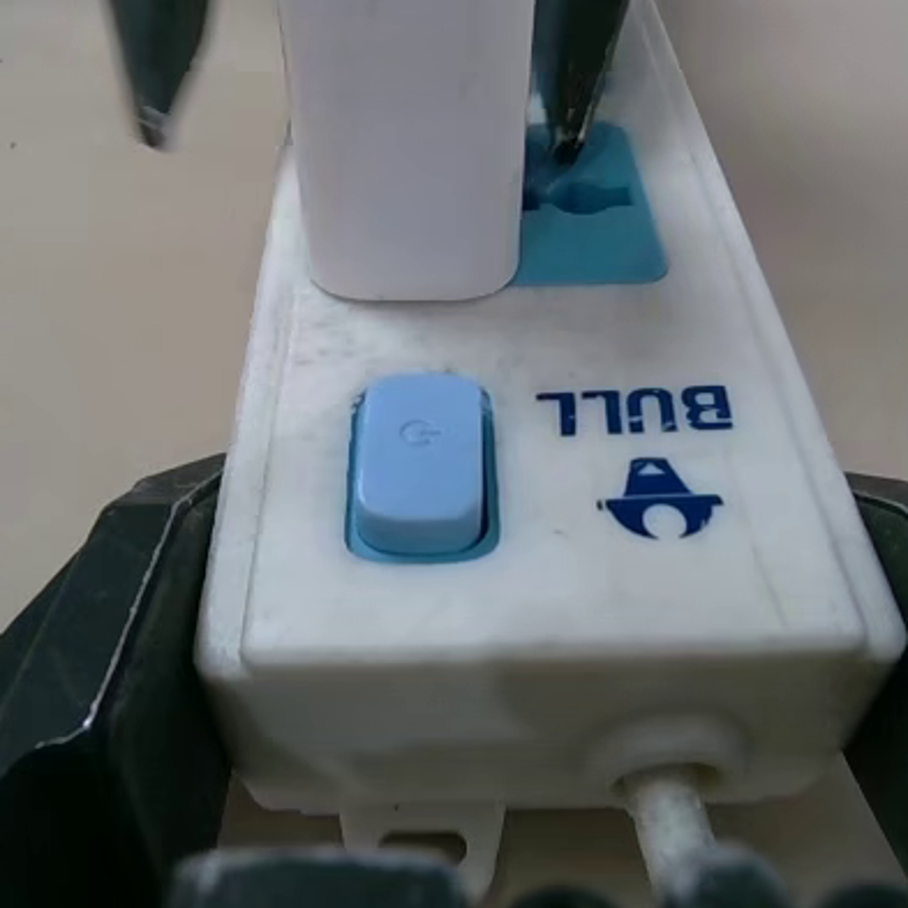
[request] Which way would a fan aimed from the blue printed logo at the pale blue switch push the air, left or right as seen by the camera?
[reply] left
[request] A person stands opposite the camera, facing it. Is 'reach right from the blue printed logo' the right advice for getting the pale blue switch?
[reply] yes
